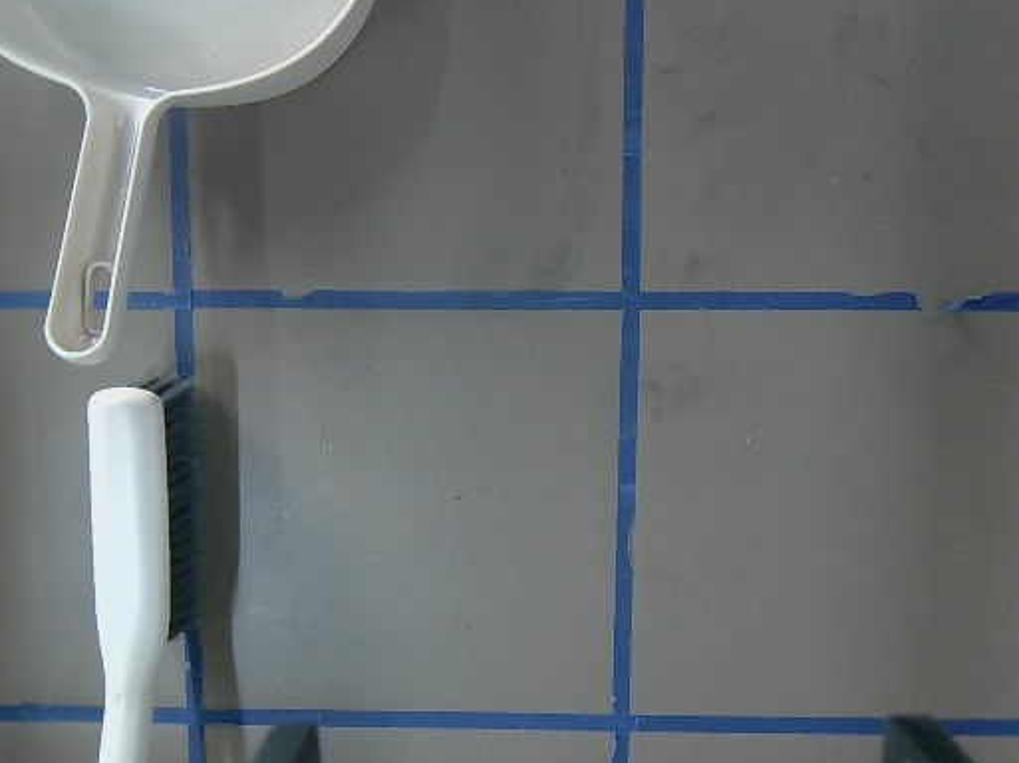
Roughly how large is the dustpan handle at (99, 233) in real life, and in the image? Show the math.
Actual span ≈ 13.0 cm
Endpoints: (76, 363), (125, 99)
Apparent span = √((125 − 76)² + (363 − 99)²) = 269 px
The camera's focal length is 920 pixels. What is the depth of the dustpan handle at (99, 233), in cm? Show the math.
Depth = focal length × actual span ÷ apparent span = 920 × 13.0 ÷ 269 = 44.5 cm
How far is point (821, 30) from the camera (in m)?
0.478
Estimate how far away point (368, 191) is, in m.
0.494
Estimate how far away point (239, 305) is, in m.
0.503
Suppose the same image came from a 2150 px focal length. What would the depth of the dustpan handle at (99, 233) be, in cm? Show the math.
Depth = focal length × actual span ÷ apparent span = 2150 × 13.0 ÷ 269 = 103.9 cm
